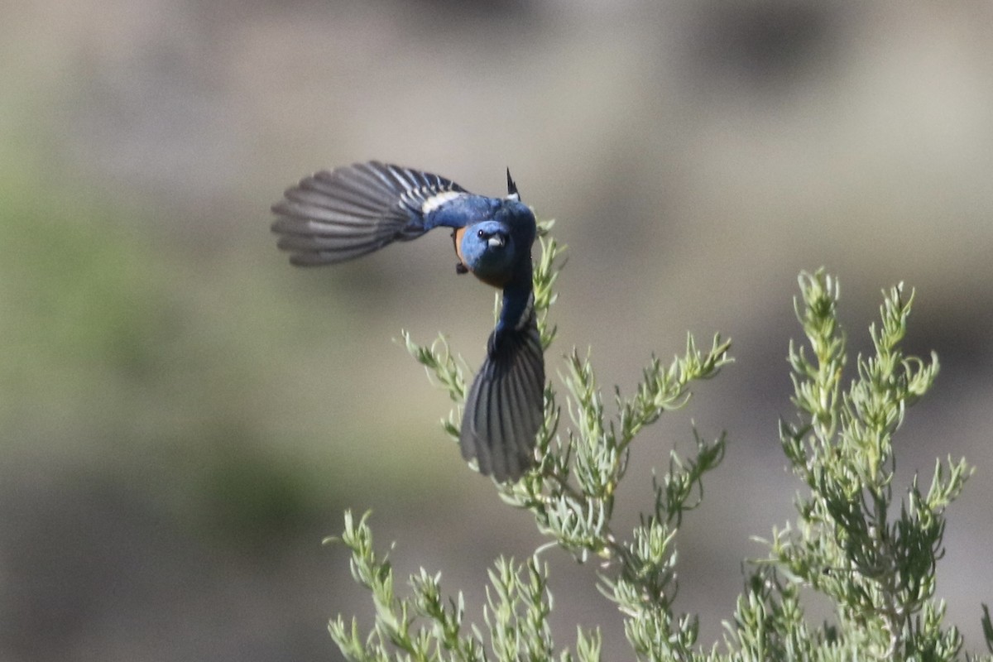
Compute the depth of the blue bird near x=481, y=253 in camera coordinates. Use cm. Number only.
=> 69.3
